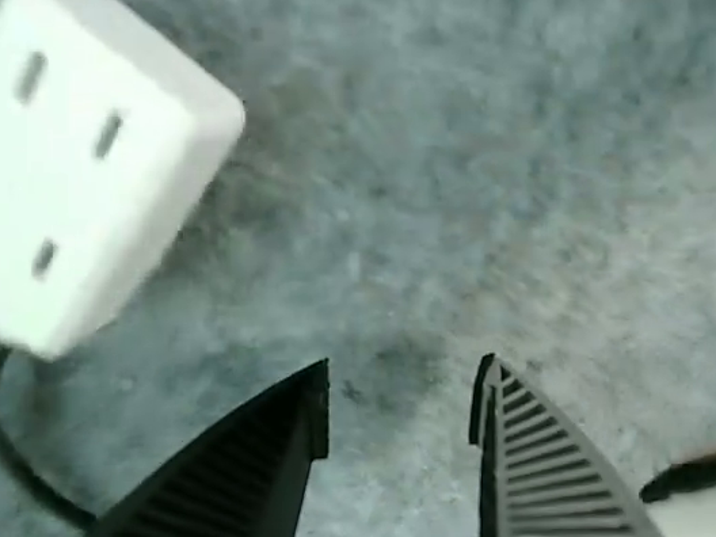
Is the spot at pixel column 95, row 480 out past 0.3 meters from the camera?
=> No
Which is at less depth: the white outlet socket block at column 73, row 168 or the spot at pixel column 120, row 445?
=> Looks like the white outlet socket block at column 73, row 168.
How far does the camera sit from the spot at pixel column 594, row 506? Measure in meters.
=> The camera is 0.088 meters from the spot at pixel column 594, row 506.
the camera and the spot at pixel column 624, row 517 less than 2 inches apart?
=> No
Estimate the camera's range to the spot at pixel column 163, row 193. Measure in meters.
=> Approximately 0.104 meters.
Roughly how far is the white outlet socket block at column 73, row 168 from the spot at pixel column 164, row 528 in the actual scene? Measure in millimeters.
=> approx 57 millimeters
